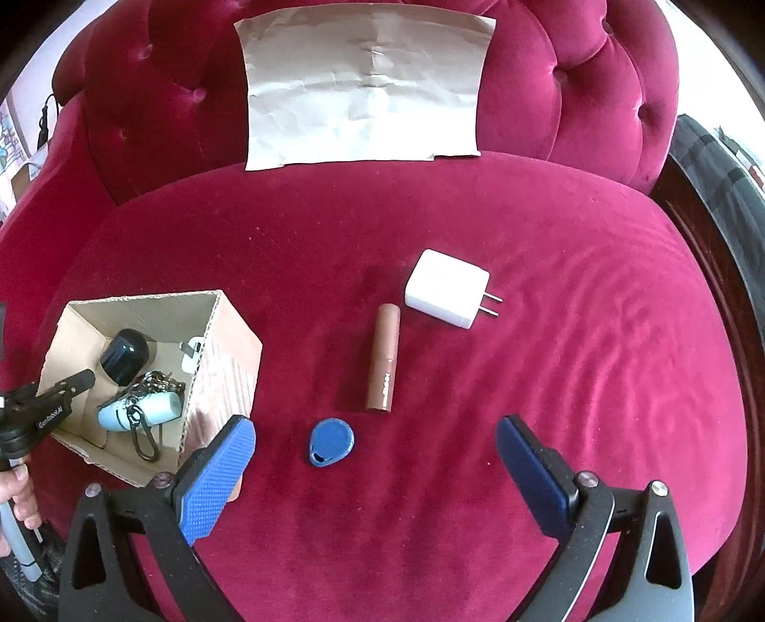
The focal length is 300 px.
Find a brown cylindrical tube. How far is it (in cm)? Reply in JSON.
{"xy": [388, 314], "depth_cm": 19.9}
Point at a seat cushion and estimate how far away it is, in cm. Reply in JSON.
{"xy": [606, 342], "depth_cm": 19.3}
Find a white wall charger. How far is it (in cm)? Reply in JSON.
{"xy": [447, 288], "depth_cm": 19.3}
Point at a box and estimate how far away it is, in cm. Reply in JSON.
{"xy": [221, 385], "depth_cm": 14.8}
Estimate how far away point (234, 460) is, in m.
0.089
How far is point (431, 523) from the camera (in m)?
0.151
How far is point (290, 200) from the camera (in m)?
0.284
